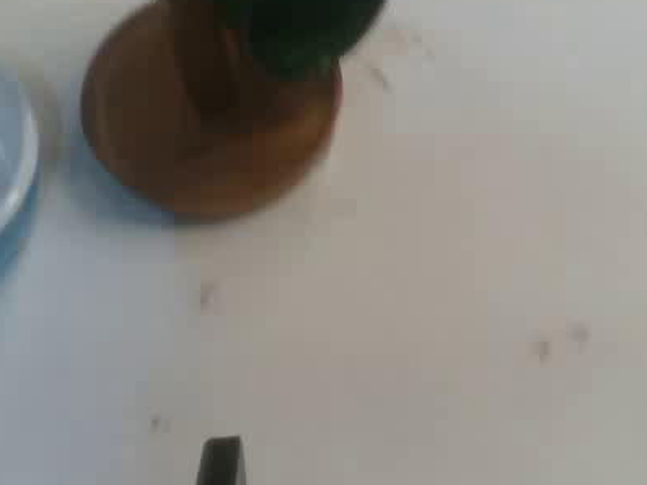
Tell me if the spot at (471, 170) is nearer to the camera than 200 mm. (yes/no)
=> no
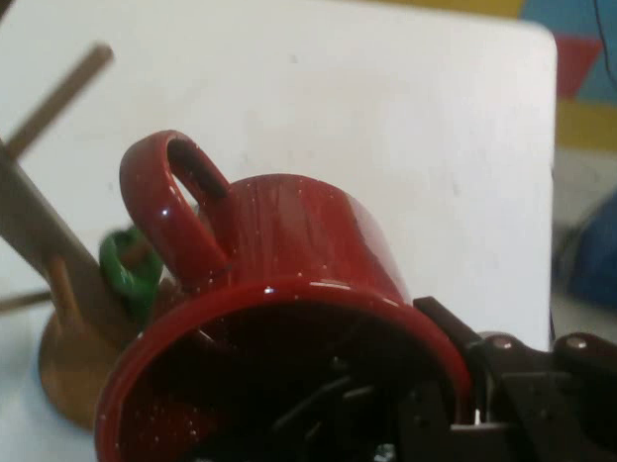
Tell me if the spot at (42, 205) is nearer to the camera than 100 mm. (yes/no)
=> no
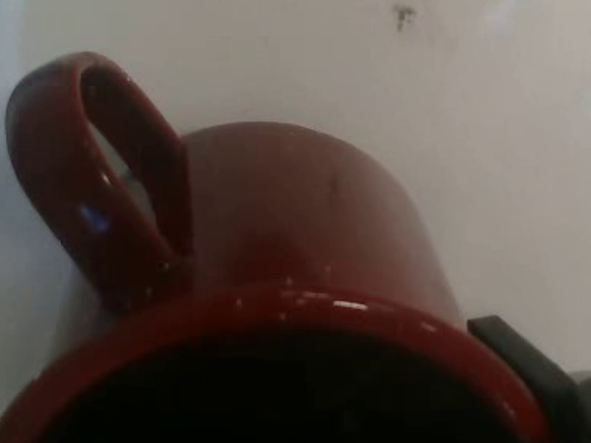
Tell me if the spot at (122, 66) is nearer to the camera than 400 mm. (yes/no)
=> yes
